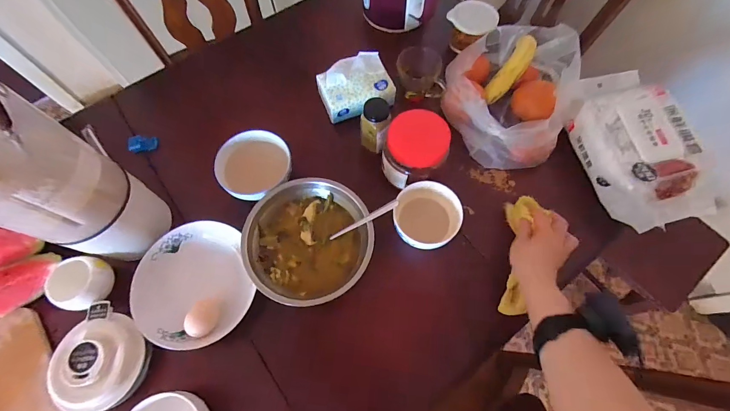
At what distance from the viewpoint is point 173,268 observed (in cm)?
53.2

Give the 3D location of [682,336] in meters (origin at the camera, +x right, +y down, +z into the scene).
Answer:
(1.250, 0.514, 1.290)

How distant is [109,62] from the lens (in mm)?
1569

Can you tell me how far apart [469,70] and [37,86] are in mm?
2133

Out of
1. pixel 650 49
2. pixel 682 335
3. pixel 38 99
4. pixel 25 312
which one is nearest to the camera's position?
pixel 25 312

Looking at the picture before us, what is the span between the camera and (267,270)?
19.85 inches

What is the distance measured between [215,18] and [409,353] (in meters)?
1.199

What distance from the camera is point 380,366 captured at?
541 mm

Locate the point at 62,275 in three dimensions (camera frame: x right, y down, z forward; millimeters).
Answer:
(-453, 105, 491)

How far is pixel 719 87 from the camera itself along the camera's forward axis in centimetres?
130.5

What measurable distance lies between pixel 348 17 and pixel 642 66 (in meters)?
0.949

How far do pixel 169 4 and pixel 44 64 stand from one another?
1.050m

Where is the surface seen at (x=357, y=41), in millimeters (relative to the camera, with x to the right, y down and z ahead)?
(-18, -432, 862)

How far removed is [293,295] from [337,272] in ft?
0.244

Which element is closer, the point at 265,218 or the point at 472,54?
the point at 265,218

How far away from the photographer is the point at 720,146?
1417mm

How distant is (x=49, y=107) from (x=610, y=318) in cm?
230.0

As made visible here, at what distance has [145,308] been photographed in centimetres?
48.9

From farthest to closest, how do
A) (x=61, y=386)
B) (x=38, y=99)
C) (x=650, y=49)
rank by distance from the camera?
(x=38, y=99), (x=650, y=49), (x=61, y=386)

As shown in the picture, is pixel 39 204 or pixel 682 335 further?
pixel 682 335

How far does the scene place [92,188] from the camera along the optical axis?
41.2 centimetres

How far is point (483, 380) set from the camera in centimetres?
74.6
